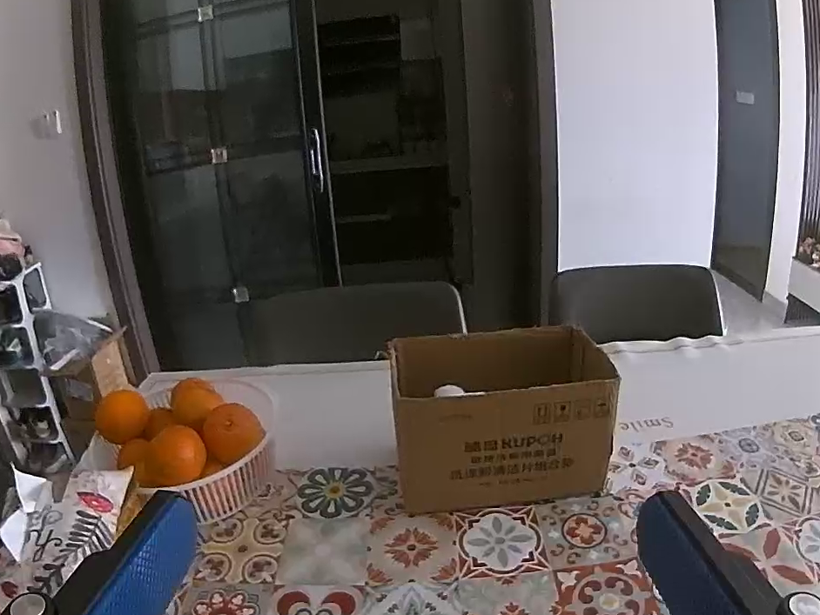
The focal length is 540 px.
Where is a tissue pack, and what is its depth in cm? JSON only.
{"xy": [62, 515], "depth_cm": 37.0}
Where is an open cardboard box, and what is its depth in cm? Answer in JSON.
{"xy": [505, 419], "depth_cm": 52.7}
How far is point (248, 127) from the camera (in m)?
1.623
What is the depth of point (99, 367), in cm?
168.1
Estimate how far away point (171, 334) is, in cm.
193.9
